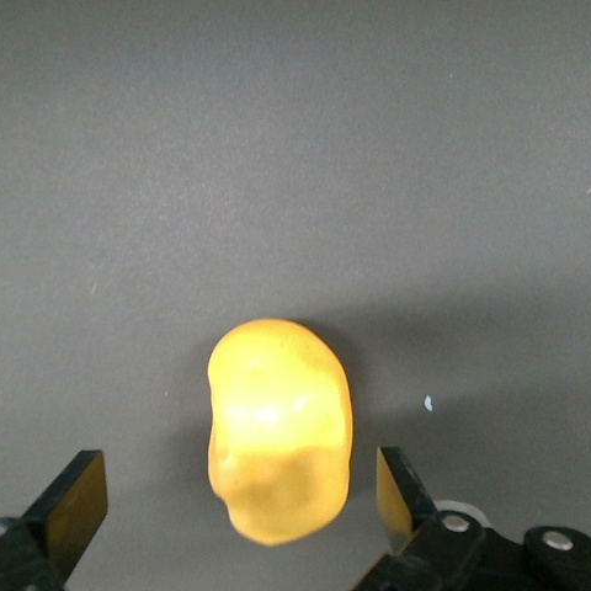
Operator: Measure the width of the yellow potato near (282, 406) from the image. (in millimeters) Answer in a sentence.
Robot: Edge to edge, the yellow potato near (282, 406) spans 57 mm.
